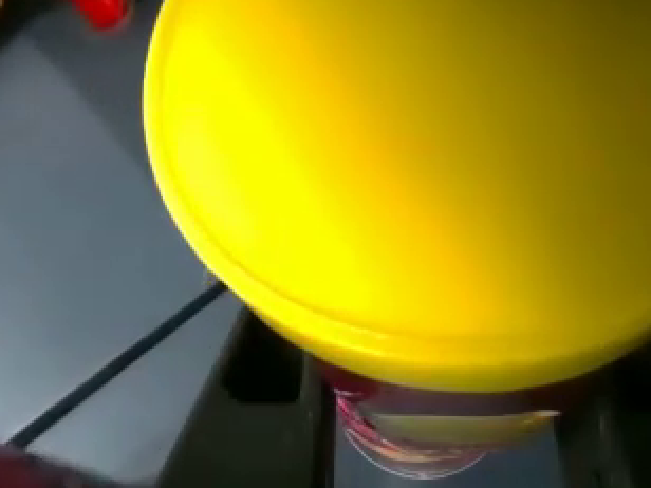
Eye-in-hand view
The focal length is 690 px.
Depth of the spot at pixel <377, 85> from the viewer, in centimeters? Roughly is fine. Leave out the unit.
7
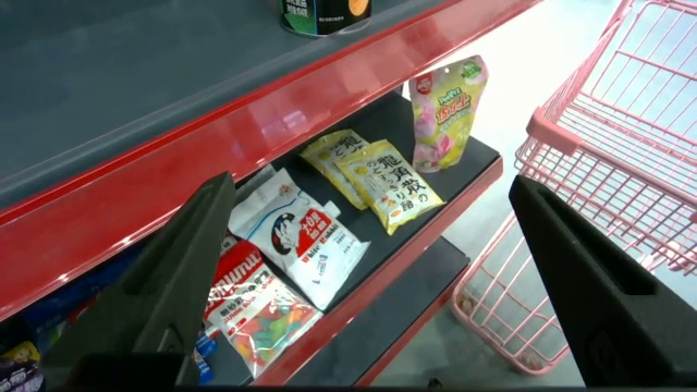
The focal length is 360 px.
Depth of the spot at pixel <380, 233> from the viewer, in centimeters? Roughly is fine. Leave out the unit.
62
